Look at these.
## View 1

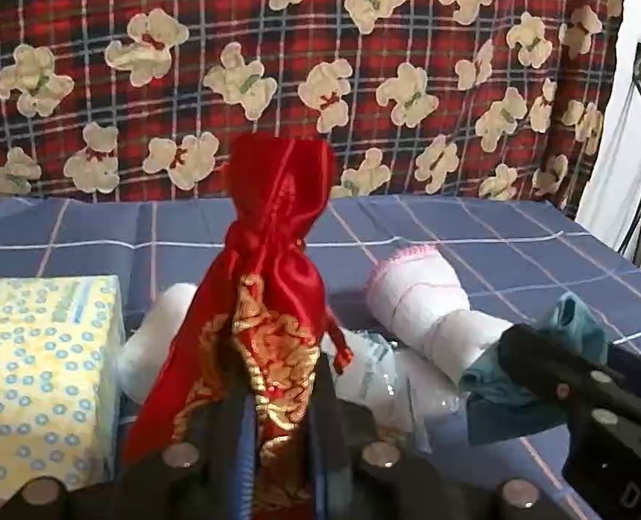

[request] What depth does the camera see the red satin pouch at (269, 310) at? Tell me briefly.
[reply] Roughly 11.0 cm.
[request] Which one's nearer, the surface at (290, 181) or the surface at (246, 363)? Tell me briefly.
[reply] That would be the surface at (246, 363).
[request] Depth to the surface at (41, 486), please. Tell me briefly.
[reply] Maybe 6.2 cm.
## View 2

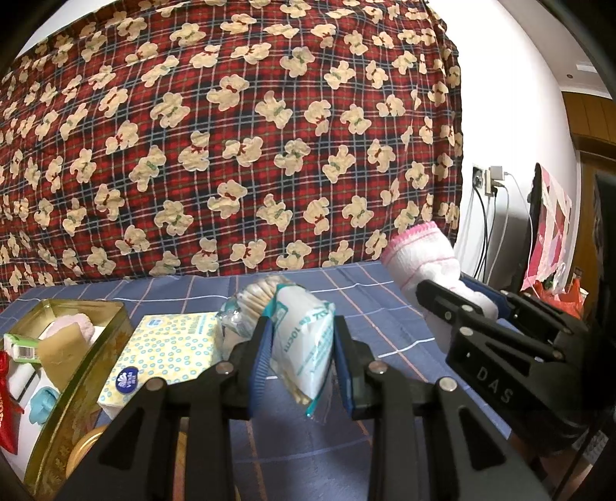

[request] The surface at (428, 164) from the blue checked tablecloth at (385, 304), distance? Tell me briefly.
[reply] Just about 40.8 cm.
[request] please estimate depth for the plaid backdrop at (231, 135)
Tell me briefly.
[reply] 36.7 cm.
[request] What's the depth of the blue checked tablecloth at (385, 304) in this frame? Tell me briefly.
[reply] Looks like 36.1 cm.
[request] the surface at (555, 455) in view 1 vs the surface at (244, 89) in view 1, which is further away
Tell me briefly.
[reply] The surface at (244, 89) in view 1 sits farther back.
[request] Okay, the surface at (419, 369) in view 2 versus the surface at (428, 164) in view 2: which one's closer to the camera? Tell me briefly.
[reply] The surface at (419, 369) in view 2 is closer to the camera.
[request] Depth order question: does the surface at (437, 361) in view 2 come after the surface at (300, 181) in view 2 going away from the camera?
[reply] No.
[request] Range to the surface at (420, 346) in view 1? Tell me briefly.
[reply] Approximately 22.9 cm.
